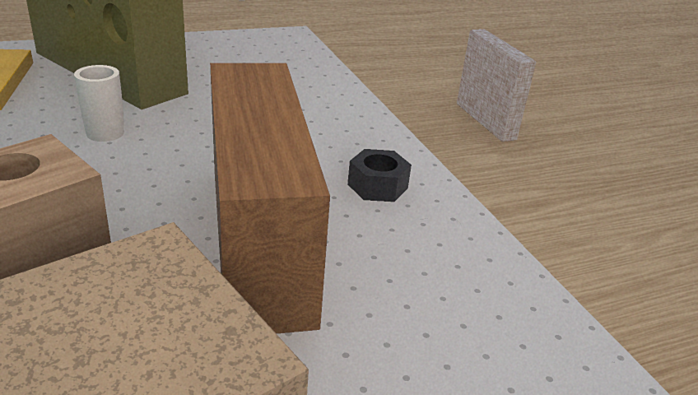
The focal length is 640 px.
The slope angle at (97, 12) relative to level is 90°.
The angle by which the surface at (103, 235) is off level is 90°.
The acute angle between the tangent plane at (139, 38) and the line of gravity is 0°.
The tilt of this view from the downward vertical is 57°.
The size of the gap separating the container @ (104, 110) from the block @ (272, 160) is 9.2 cm.
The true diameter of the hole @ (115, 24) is 3.3 cm.
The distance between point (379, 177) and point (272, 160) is 13.7 cm.
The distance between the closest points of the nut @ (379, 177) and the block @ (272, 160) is 4.4 cm.
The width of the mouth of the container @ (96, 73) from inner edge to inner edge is 2.4 cm.
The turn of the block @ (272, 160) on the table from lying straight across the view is 78°.
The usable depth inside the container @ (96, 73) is 4.8 cm.
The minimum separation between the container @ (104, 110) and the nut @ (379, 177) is 18.3 cm.
